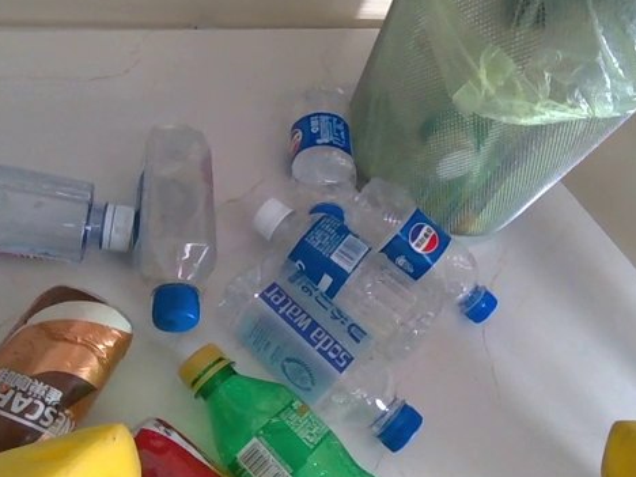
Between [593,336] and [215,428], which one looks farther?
[593,336]

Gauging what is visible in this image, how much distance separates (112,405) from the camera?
339 mm

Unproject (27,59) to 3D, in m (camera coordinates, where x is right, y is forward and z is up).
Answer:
(-0.252, 0.488, 0.156)

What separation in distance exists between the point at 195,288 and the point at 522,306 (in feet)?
1.073

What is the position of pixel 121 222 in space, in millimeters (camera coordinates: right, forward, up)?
(-132, 373, 11)

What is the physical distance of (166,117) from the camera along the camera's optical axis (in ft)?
1.651

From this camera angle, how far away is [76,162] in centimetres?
44.0

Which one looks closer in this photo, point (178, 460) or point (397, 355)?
point (178, 460)

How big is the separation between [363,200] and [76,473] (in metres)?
0.403

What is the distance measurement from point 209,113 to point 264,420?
12.71 inches

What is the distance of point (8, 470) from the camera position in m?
0.077

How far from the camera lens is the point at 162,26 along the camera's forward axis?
1.990 feet

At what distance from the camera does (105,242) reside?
14.59 inches

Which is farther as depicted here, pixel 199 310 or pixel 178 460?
pixel 199 310

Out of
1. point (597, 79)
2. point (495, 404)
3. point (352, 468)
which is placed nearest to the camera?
point (352, 468)

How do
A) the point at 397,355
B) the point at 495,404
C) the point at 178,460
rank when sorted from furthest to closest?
the point at 495,404 → the point at 397,355 → the point at 178,460

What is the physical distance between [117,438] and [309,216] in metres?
0.335

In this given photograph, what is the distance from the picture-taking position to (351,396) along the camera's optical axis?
0.347 metres

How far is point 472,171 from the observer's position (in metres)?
0.451

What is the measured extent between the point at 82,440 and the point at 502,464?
15.63 inches

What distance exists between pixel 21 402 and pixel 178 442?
7.9cm

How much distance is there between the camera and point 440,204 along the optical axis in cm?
48.6

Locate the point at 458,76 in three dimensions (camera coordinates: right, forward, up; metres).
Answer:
(0.104, 0.390, 0.119)
